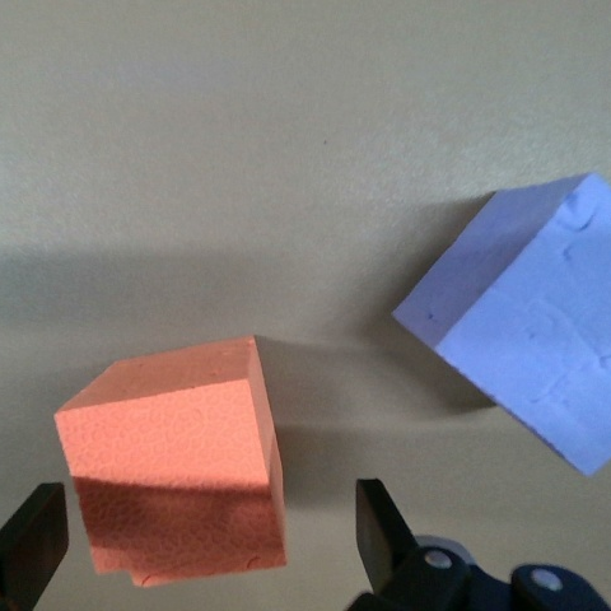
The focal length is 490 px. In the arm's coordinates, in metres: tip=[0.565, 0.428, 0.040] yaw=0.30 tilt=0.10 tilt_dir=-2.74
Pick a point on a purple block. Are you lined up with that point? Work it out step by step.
Purple block: pixel (535, 302)
Where the gripper would land: (212, 486)
Error right in the image ≈ 0.092 m
Error up in the image ≈ 0.064 m
Image right, in the arm's axes = (cos(yaw), sin(yaw)) = (cos(0.30), sin(0.30)) = (0.955, 0.296)
Image up, in the arm's axes = (-sin(yaw), cos(yaw)) = (-0.296, 0.955)
Move = error right × image right + error up × image up = 0.092 × (0.955, 0.296) + 0.064 × (-0.296, 0.955) = (0.069, 0.088) m
New position = tip + move = (0.565, 0.428) + (0.069, 0.088) = (0.634, 0.516) m
Length of the move = √(0.069² + 0.088²) = 0.112 m
Lined up (within 0.02 m)? 0.112 ≥ 0.02, so no
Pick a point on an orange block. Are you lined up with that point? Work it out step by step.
Orange block: pixel (169, 435)
Where the gripper would land: (212, 486)
Error right in the image ≈ -0.009 m
Error up in the image ≈ 0.026 m
Image right, in the arm's axes = (cos(yaw), sin(yaw)) = (cos(0.30), sin(0.30)) = (0.955, 0.296)
Image up, in the arm's axes = (-sin(yaw), cos(yaw)) = (-0.296, 0.955)
Move = error right × image right + error up × image up = -0.009 × (0.955, 0.296) + 0.026 × (-0.296, 0.955) = (-0.016, 0.022) m
New position = tip + move = (0.565, 0.428) + (-0.016, 0.022) = (0.549, 0.450) m
Length of the move = √((-0.016)² + 0.022²) = 0.027 m
Lined up (within 0.02 m)? 0.027 ≥ 0.02, so no
